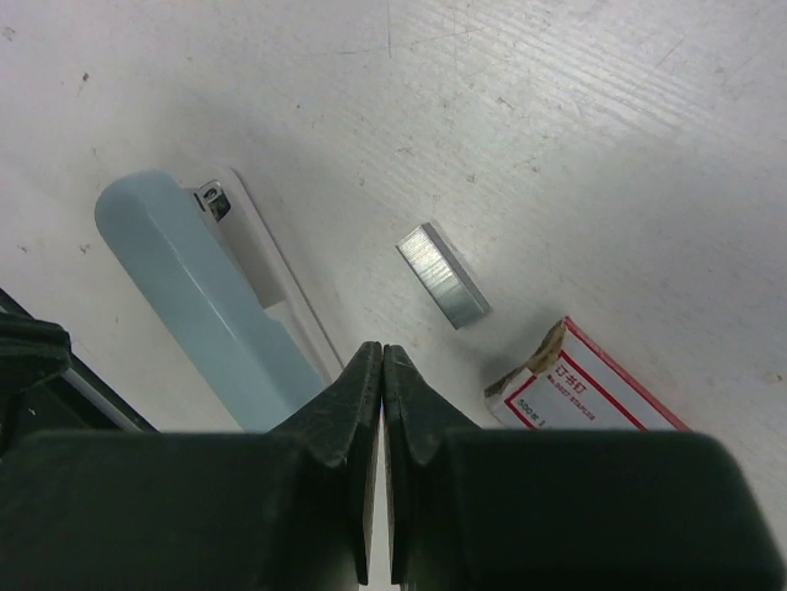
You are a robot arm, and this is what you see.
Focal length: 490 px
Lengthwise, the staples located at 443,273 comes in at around 4 cm.
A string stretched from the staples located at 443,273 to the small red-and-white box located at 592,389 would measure 6 cm.
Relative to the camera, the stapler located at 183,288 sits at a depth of 16 cm.
